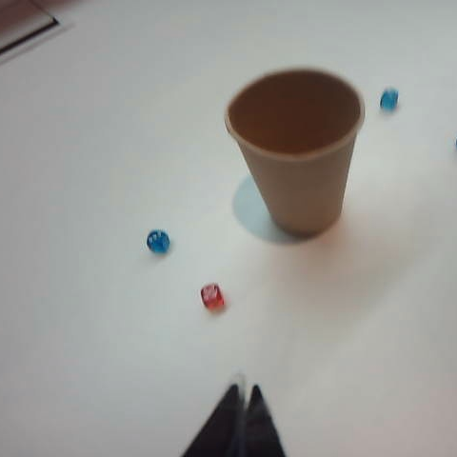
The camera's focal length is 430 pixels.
The remaining forward travel before the fingers are even with the paper cup is 9 inches.
The remaining forward travel before the fingers are even with the red die is 6 inches.
Relative to the gripper, the paper cup is on the right.
Compared with the jaws, the red die is off to the left.
